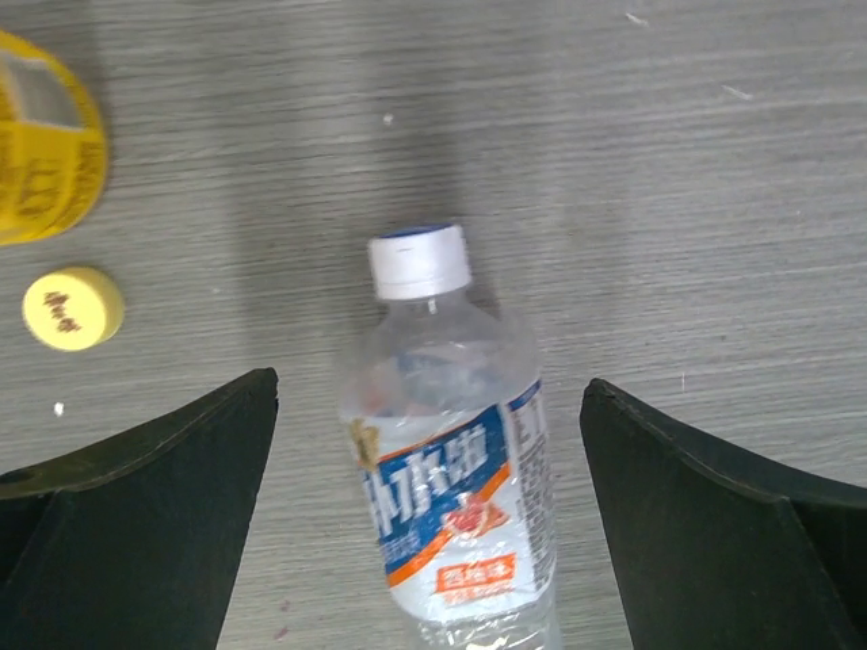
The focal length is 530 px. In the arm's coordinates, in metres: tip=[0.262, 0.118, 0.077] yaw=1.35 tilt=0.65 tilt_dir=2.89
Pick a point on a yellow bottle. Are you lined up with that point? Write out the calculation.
Yellow bottle: pixel (52, 134)
Going straight down, the gripper lands at: (425, 387)
Offset right in the picture ≈ -0.110 m
Offset up in the picture ≈ 0.070 m
Picture right, in the arm's axes = (cos(yaw), sin(yaw)) = (cos(1.35), sin(1.35)) = (0.219, 0.976)
Picture up, in the arm's axes = (-sin(yaw), cos(yaw)) = (-0.976, 0.219)
Move = offset right × picture right + offset up × picture up = -0.110 × (0.219, 0.976) + 0.070 × (-0.976, 0.219) = (-0.092, -0.092) m
Goal = tip + move = (0.262, 0.118) + (-0.092, -0.092) = (0.170, 0.026) m
Distance to move = √((-0.092)² + (-0.092)²) = 0.130 m
Lined up (within 0.02 m)? 0.130 ≥ 0.02, so no
